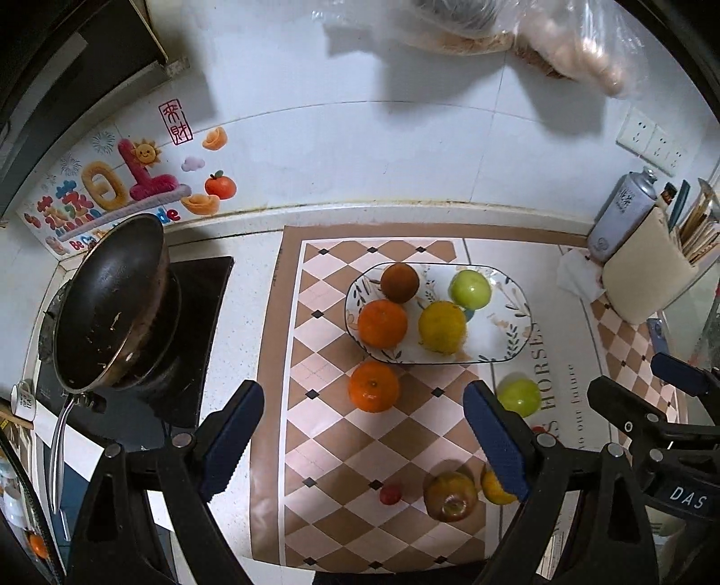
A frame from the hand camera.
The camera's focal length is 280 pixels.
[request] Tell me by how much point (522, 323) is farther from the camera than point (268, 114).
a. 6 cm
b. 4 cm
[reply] a
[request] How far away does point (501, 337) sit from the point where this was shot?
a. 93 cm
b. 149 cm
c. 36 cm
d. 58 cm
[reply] c
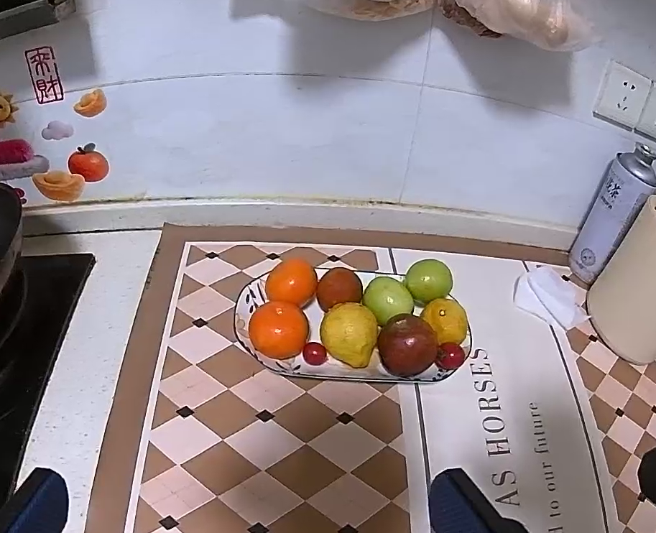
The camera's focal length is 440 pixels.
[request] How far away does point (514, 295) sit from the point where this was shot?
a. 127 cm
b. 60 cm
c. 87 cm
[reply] b
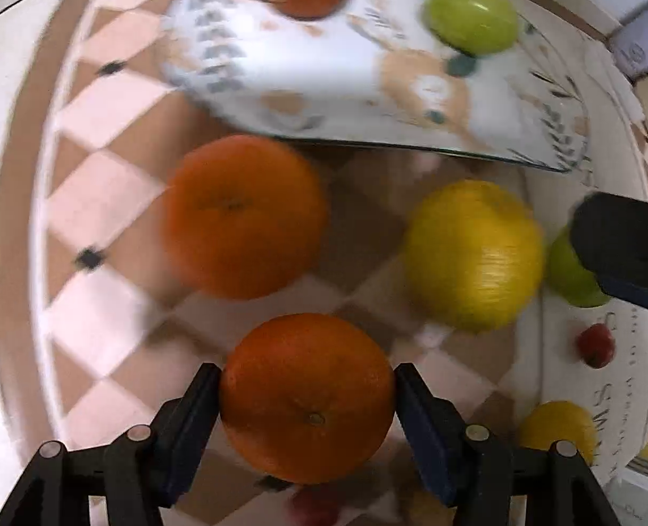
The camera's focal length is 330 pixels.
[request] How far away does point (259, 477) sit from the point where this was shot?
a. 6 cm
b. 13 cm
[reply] b
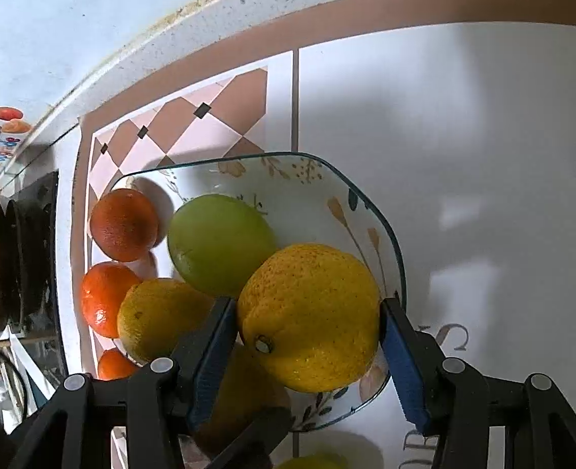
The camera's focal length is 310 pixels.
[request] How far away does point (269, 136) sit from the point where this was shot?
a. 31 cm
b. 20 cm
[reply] b
